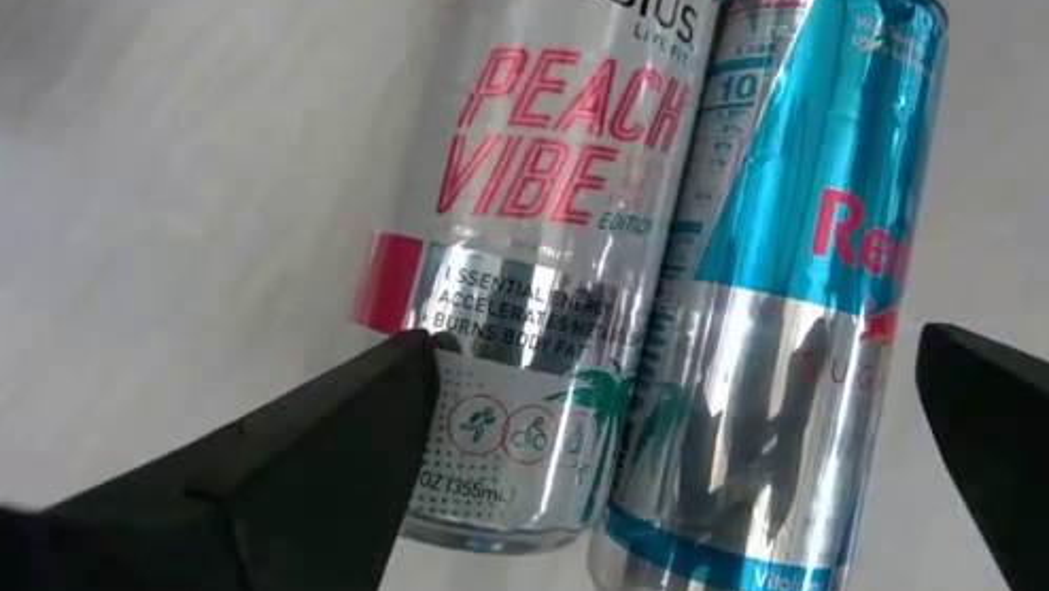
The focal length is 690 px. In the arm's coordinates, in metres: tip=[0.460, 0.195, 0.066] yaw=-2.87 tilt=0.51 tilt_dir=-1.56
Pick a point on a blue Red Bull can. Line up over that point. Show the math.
Blue Red Bull can: pixel (782, 298)
Spot straight below the gripper: (659, 372)
Gap right in the picture ≈ 0.020 m
Gap up in the picture ≈ 0.012 m
Picture right, in the arm's axes = (cos(yaw), sin(yaw)) = (cos(-2.87), sin(-2.87)) = (-0.963, -0.268)
Picture up, in the arm's axes = (-sin(yaw), cos(yaw)) = (0.268, -0.963)
Move = gap right · picture right + gap up · picture up = 0.020 · (-0.963, -0.268) + 0.012 · (0.268, -0.963) = (-0.016, -0.017) m
Goal = tip + move = (0.460, 0.195) + (-0.016, -0.017) = (0.444, 0.178) m
Distance to move = √((-0.016)² + (-0.017)²) = 0.023 m
Already lined up (within 0.02 m)? 0.023 ≥ 0.02, so no
